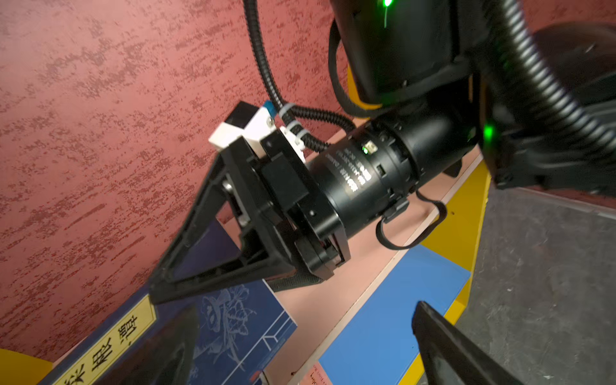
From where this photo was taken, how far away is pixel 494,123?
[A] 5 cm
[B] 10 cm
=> [B]
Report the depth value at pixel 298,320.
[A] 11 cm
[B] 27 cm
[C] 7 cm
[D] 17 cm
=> [D]
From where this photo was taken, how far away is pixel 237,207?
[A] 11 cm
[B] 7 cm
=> [A]
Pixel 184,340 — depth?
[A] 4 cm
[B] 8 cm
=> [B]
